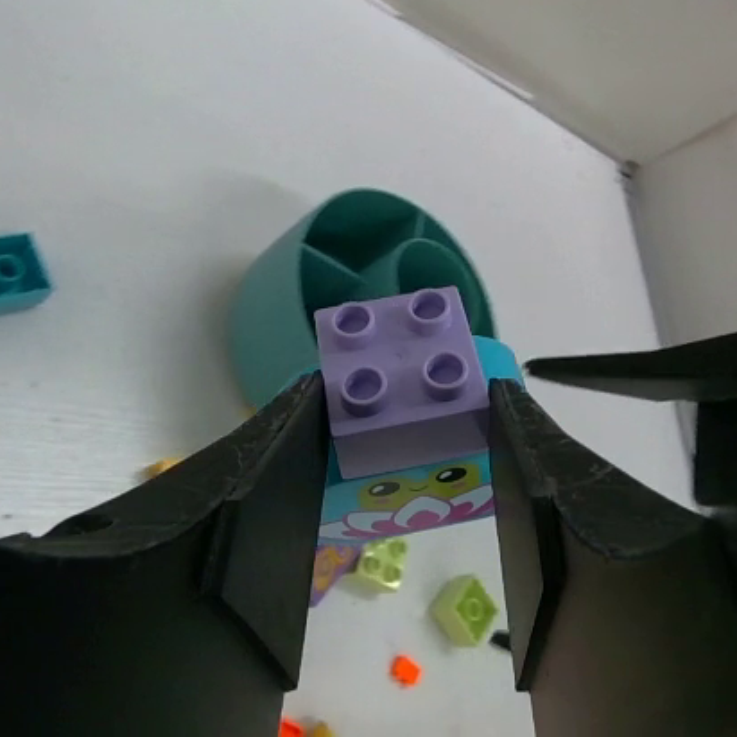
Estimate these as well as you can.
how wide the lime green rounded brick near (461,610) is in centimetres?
3.7 cm.

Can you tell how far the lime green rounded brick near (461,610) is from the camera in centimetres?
44.5 cm.

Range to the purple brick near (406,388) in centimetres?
14.1 cm.

